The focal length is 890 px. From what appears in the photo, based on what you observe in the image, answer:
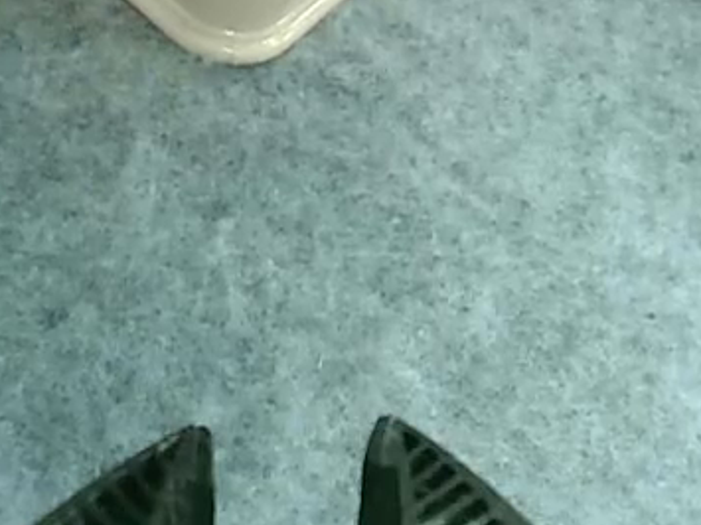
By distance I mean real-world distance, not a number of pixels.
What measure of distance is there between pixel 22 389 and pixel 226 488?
0.04 meters

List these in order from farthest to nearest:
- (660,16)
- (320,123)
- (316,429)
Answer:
(660,16), (320,123), (316,429)

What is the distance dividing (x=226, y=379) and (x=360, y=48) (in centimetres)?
8.7

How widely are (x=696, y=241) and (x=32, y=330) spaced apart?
0.15m

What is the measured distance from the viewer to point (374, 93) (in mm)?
205

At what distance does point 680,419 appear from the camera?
194 mm

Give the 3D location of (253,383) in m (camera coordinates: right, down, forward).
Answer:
(-0.018, 0.023, 0.169)

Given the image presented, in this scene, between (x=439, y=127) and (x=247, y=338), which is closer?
(x=247, y=338)

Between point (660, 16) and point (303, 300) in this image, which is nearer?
point (303, 300)

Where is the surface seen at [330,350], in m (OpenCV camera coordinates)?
(-0.004, 0.017, 0.176)

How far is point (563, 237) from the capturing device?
0.669 feet

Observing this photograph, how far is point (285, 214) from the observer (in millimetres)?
185

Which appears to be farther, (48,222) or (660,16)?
(660,16)

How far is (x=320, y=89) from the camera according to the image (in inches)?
7.91

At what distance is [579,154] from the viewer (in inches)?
8.47

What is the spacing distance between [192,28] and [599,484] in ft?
0.42

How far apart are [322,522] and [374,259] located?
0.06 m

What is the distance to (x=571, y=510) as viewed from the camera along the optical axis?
17.8 cm

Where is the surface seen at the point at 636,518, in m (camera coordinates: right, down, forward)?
(0.056, 0.051, 0.181)

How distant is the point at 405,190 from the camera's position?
0.20 meters

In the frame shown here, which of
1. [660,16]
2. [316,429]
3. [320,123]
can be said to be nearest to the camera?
[316,429]

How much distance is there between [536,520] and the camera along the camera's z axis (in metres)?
0.17
